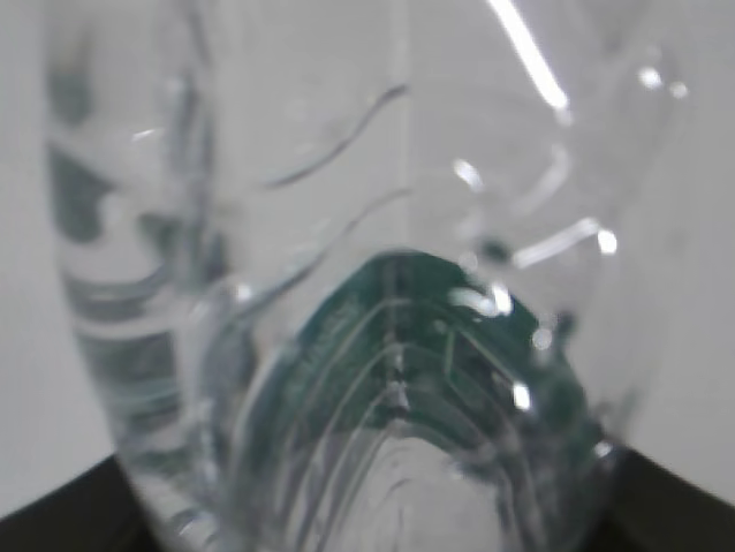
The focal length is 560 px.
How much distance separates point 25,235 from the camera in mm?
268

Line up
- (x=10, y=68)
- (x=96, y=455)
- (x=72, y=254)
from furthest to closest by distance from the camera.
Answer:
(x=96, y=455)
(x=72, y=254)
(x=10, y=68)

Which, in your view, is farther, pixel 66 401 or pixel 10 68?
pixel 66 401

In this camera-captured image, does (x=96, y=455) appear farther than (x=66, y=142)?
Yes

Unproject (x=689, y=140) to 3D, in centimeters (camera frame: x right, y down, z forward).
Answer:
(16.1, -6.8, 28.3)

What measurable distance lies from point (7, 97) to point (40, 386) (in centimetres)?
14.2

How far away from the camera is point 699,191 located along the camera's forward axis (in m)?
0.28

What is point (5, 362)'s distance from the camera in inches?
10.53

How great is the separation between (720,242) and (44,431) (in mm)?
355

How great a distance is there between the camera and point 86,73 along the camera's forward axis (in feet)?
0.84

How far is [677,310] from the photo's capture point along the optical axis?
0.29 metres

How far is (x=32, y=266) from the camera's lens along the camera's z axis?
27.5 centimetres

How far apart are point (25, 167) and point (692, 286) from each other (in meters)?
0.33

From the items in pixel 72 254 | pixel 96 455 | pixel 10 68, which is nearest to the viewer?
pixel 10 68

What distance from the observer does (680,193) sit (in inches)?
11.23

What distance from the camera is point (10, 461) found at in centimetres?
28.0

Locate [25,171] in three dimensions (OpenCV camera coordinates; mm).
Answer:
(-157, -48, 262)

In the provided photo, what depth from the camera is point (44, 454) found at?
0.988 ft

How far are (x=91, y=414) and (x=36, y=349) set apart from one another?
65mm

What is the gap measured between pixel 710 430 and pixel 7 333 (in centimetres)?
34.2

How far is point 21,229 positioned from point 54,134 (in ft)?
0.16

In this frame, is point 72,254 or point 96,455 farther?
point 96,455

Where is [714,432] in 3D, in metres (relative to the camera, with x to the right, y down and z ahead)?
(0.172, 0.078, 0.285)
